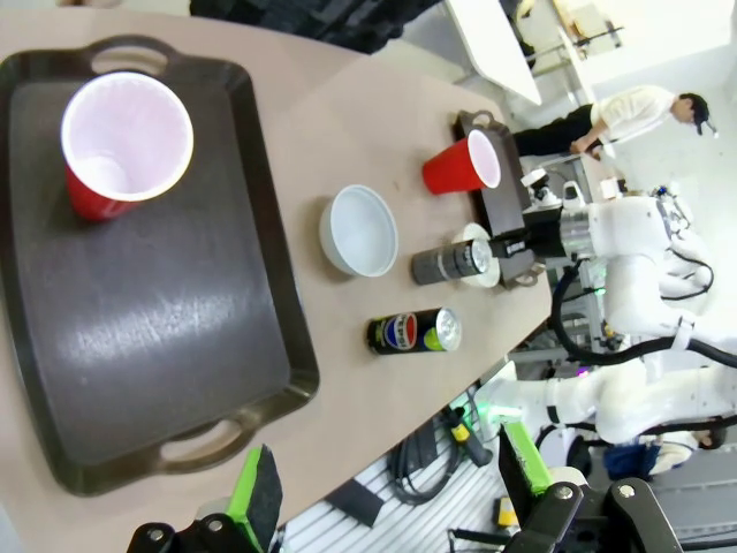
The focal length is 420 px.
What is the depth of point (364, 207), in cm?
53.3
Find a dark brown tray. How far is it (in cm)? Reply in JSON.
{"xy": [159, 325], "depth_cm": 33.9}
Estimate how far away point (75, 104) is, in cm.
20.6
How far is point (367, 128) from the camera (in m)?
0.611
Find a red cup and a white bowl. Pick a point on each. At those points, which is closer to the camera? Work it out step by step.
Red cup: at (464, 167), depth: about 63.0 cm
White bowl: at (359, 241), depth: about 55.1 cm
Compare the depths: 55.1 < 63.0
Closer to the camera: white bowl
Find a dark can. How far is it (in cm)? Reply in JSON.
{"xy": [433, 328], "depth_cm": 46.0}
